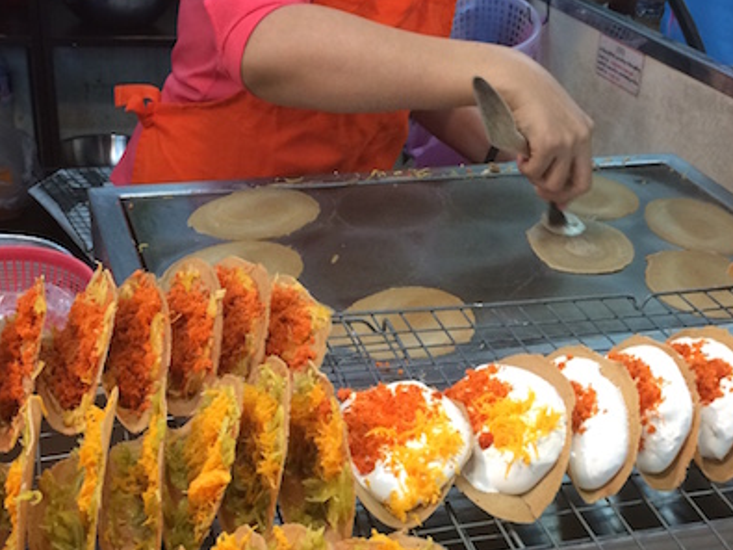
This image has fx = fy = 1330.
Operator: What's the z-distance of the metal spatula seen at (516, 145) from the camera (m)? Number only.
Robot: 1.33
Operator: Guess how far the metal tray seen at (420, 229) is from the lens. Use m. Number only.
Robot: 1.38
